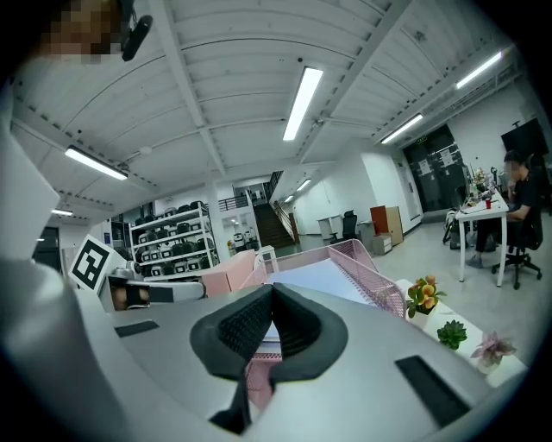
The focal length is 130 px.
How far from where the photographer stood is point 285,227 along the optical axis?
473.8 cm

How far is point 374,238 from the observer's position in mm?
2367

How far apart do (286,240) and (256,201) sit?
75.40 inches

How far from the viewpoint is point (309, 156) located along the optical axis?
3.410m

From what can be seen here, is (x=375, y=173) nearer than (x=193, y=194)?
Yes

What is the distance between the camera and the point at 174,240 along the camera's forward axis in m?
2.632

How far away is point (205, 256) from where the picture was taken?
8.845ft

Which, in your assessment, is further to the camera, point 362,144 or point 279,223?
point 279,223

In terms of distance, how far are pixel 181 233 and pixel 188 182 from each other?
4.371 feet

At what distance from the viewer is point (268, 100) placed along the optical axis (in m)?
1.492

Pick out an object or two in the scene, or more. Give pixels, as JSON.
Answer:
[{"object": "notebook", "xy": [319, 280]}, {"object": "mesh wall", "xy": [379, 290]}]

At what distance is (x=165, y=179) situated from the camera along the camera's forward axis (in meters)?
2.596

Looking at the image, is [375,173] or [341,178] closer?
[375,173]

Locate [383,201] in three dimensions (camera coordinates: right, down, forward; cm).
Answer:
(261.3, -41.4, 257.0)

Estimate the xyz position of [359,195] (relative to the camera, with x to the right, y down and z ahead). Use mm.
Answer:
(2195, -603, 2990)

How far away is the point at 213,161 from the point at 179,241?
2.221 meters

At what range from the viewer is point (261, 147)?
2634mm

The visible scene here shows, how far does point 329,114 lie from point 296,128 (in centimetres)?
74.4
